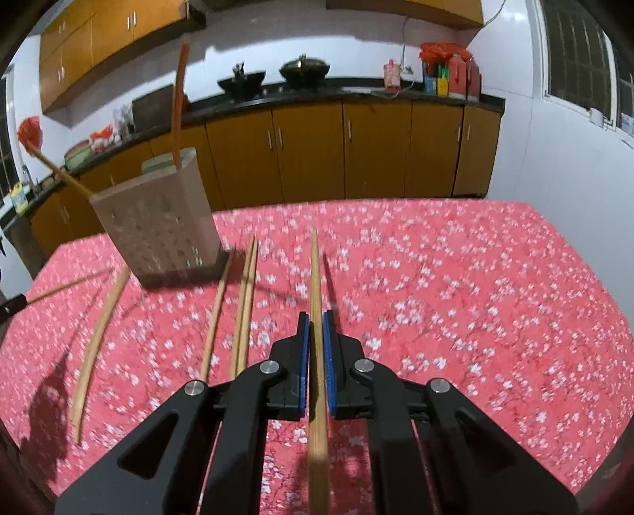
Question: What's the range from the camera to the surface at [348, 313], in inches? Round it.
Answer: 9 in

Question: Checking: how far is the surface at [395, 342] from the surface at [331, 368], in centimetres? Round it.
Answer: 14 cm

